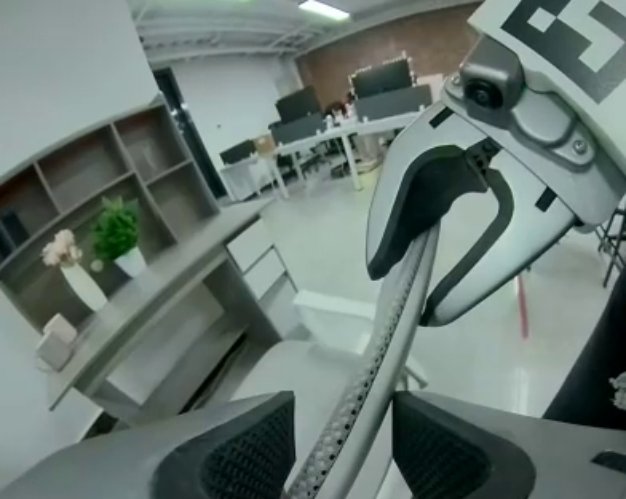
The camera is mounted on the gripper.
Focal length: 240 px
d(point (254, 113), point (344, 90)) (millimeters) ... 1983
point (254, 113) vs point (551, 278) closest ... point (551, 278)
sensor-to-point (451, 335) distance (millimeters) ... 920
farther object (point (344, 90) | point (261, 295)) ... point (344, 90)
